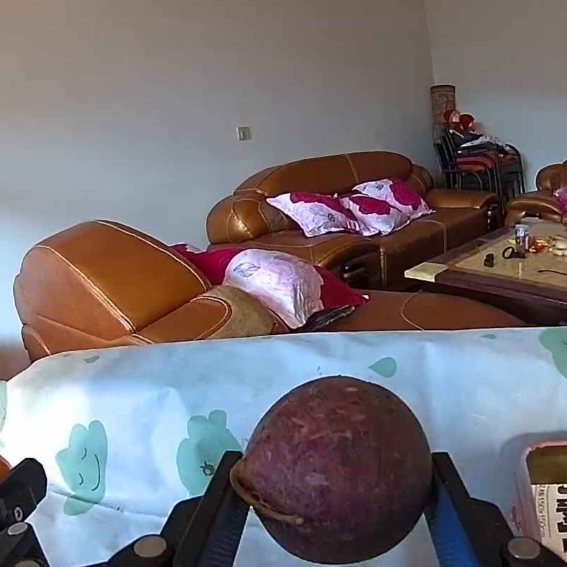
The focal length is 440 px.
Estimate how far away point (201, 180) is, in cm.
239.5
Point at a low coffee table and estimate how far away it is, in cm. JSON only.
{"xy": [528, 272], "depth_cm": 147.9}
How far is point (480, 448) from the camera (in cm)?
20.3
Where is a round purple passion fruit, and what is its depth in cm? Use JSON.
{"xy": [339, 470], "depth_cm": 9.3}
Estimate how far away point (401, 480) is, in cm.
9.6
